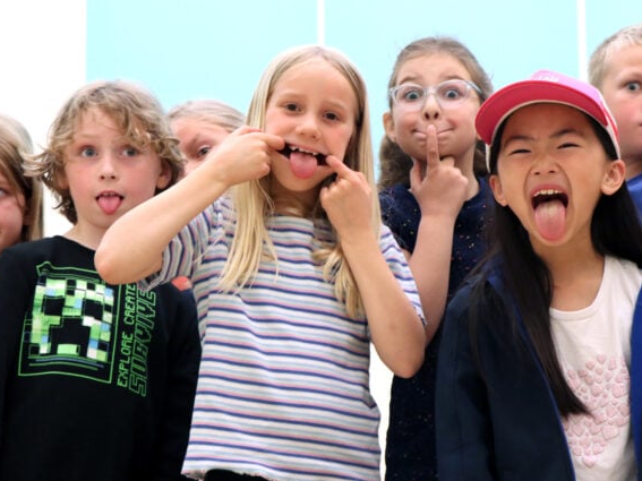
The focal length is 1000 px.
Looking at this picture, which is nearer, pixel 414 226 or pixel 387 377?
pixel 414 226

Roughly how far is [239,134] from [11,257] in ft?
1.97

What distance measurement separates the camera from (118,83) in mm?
2372

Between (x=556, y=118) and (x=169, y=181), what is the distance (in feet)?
3.04

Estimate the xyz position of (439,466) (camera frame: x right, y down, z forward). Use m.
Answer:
(0.22, 0.42, 1.84)

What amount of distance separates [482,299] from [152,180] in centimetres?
83

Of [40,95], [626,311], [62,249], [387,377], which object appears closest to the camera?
[626,311]

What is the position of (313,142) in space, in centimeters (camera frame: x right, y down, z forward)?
(-2, -20, 201)

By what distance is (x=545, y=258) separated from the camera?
1994 mm

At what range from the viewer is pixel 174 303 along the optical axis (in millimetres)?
2349

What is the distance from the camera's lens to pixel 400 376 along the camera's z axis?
6.70 ft

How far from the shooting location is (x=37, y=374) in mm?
2098

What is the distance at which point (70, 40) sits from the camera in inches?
208

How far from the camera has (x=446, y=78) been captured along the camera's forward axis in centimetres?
238

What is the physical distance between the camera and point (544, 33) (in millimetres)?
5349

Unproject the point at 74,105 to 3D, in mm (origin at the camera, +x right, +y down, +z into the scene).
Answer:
(-565, -308, 2294)

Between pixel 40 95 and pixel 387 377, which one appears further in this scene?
pixel 40 95

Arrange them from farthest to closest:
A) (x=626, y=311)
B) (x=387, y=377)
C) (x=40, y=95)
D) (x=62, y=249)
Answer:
(x=40, y=95), (x=387, y=377), (x=62, y=249), (x=626, y=311)

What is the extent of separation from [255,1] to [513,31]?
140 cm

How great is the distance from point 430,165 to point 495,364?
2.00ft

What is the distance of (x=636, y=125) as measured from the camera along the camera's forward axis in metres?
2.57

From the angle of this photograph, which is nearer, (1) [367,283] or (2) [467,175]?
(1) [367,283]

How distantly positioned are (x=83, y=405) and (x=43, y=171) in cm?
59
